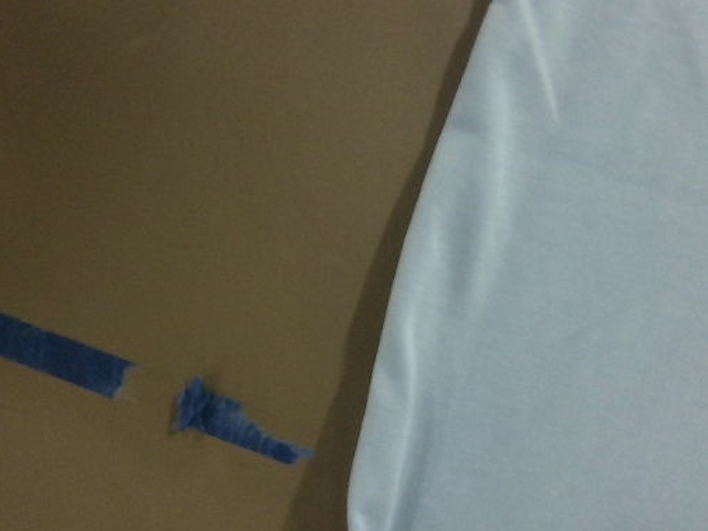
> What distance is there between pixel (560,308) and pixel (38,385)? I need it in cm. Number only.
13.1
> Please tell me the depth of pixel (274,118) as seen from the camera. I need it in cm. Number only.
15.9
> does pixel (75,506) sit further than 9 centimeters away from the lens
Yes.
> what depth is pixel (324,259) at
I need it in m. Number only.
0.162
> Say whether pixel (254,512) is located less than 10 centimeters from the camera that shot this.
No.
